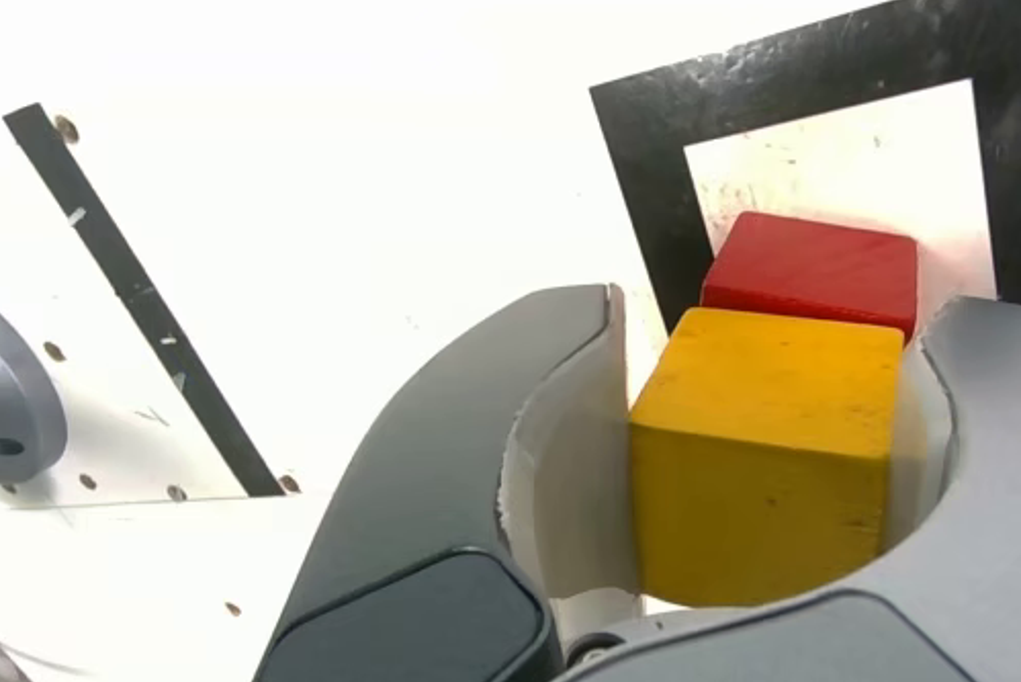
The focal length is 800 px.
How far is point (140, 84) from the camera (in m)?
0.223
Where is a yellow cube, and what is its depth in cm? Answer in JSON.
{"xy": [766, 461], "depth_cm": 11.4}
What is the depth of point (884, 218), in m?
0.177
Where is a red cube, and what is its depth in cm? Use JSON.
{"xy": [817, 273], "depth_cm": 15.8}
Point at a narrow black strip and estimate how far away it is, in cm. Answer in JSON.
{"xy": [144, 287], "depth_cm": 26.6}
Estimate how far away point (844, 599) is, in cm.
6.2
